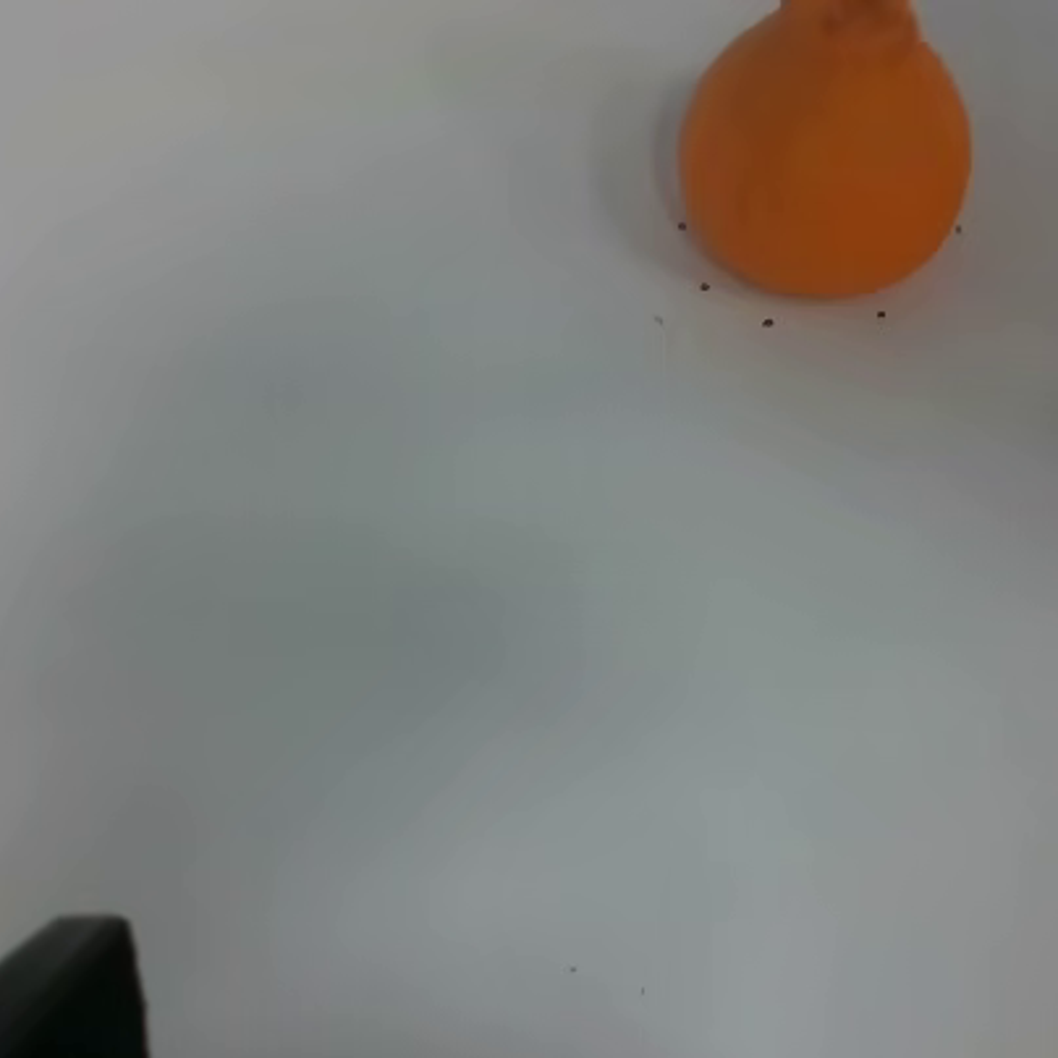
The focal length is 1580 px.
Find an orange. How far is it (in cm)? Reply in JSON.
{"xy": [823, 158], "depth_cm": 42.6}
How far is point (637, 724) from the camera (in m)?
0.401
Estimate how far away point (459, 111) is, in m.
0.527
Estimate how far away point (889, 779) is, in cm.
39.1
